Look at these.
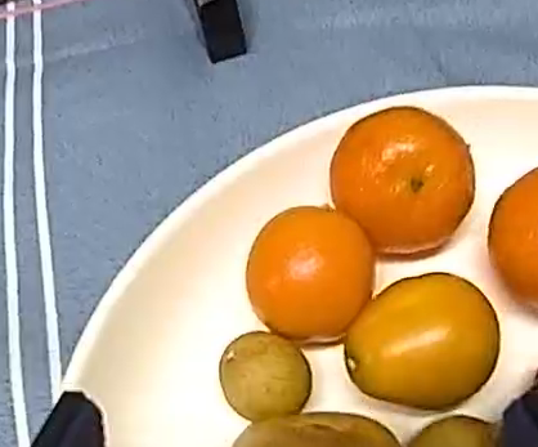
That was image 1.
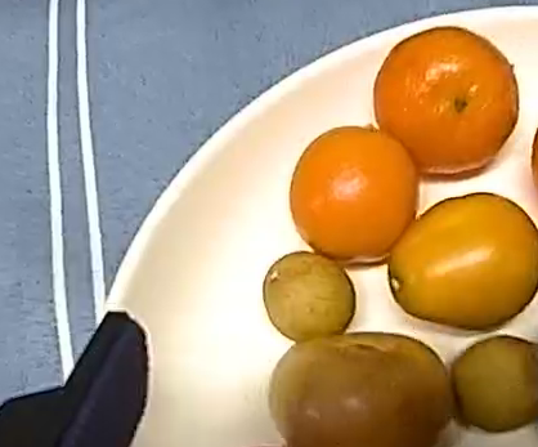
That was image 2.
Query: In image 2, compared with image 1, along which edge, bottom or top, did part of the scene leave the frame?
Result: Top.
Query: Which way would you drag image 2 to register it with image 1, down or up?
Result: Down.
